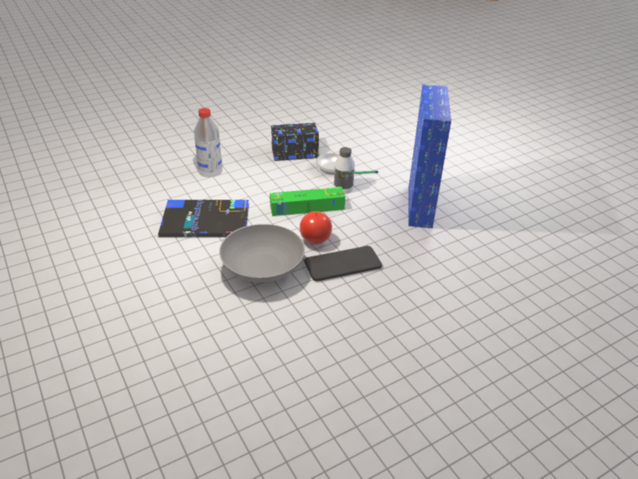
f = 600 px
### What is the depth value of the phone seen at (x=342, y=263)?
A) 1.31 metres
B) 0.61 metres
A

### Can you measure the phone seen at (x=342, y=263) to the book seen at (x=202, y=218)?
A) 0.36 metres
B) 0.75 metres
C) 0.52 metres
A

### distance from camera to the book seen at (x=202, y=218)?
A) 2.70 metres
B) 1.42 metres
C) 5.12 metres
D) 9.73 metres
B

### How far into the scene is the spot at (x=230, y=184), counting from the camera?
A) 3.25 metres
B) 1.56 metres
B

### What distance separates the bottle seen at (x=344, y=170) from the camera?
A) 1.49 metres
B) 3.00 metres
A

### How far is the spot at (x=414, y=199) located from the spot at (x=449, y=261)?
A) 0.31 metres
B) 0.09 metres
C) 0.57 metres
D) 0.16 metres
D

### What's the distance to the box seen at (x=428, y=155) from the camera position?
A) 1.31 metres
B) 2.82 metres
A

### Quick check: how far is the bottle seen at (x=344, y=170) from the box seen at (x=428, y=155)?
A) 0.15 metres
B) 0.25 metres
B

